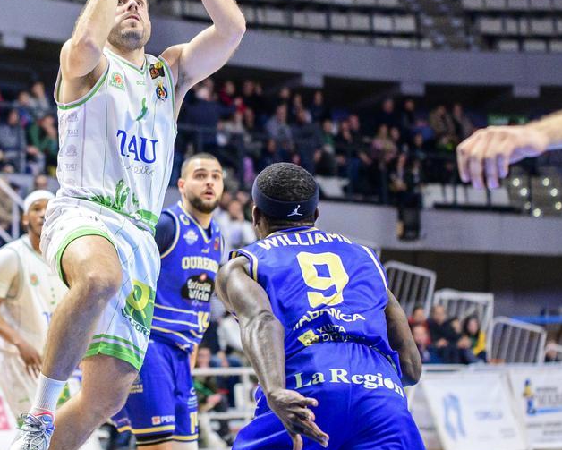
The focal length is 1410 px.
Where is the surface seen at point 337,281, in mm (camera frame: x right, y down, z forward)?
(179, 178, 4459)

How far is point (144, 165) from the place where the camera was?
5707mm

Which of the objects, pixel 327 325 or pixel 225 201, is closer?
pixel 327 325

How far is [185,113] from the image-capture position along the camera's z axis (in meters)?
23.6

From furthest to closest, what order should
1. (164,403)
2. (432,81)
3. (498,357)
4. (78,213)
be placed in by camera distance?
(432,81), (498,357), (164,403), (78,213)

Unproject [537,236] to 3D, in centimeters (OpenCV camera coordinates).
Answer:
(514, 24, 2864)

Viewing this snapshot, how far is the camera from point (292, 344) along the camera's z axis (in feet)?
14.3

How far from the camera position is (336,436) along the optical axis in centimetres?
424

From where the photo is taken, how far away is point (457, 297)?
23621mm

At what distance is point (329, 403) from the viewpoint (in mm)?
4225

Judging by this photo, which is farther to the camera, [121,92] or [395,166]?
[395,166]

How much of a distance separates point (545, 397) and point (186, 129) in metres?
6.87

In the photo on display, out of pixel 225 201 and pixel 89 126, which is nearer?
pixel 89 126

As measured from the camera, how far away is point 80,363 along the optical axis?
5447mm

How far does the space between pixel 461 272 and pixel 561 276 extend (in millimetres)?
2755

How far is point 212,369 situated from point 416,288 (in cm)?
847

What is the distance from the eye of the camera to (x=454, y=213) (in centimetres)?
2747

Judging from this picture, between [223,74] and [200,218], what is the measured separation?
70.9ft

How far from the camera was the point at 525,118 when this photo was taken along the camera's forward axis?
32920mm

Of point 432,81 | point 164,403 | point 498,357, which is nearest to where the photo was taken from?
point 164,403

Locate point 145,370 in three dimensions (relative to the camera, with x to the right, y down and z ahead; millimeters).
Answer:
(-680, 732, 7024)

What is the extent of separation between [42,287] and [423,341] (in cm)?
1207

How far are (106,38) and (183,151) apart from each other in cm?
1705
